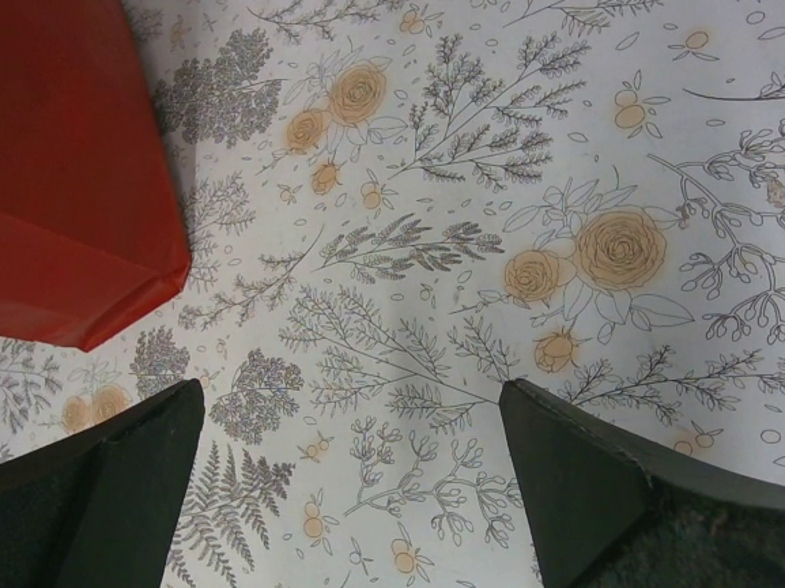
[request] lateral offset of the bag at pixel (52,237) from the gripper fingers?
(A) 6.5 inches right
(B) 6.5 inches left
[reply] (B)
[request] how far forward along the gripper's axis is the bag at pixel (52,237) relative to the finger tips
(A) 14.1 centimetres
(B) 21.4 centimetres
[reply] (A)
